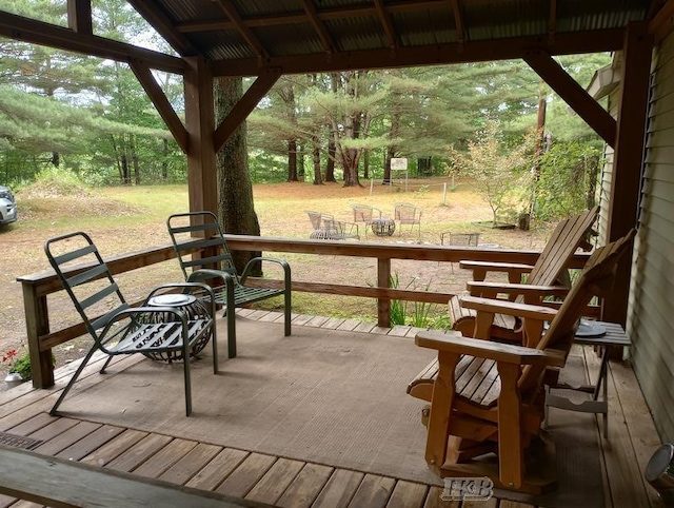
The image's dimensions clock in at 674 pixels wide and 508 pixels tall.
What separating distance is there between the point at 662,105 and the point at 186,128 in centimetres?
355

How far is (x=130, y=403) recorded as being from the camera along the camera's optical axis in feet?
9.37

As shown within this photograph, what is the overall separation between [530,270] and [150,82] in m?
3.08

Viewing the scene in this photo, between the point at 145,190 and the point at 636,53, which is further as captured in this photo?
the point at 145,190

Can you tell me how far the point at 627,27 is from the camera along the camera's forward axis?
10.7 feet

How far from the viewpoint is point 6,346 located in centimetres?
538

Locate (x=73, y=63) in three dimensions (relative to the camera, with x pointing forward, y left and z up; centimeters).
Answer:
(973, 503, 362)

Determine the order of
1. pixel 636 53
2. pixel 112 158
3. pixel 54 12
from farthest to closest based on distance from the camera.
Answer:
pixel 112 158, pixel 54 12, pixel 636 53

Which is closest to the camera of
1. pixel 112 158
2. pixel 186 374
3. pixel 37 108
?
pixel 186 374

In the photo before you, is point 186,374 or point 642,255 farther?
point 642,255

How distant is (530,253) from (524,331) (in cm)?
134

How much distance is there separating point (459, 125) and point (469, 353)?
12564mm

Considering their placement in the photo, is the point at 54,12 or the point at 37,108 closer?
the point at 54,12

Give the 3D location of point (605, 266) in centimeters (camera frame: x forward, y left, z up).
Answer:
(193, -101, -5)

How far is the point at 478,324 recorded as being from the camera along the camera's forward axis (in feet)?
8.29

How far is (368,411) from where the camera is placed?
108 inches

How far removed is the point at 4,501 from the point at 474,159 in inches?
418

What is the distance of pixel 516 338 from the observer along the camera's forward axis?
9.03 feet

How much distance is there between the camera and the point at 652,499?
2.02 metres

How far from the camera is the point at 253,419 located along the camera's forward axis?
2.66 meters

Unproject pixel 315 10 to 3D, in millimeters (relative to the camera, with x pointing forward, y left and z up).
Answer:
(3625, 153, 1731)

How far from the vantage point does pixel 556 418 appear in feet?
8.84

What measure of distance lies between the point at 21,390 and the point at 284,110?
12801 mm
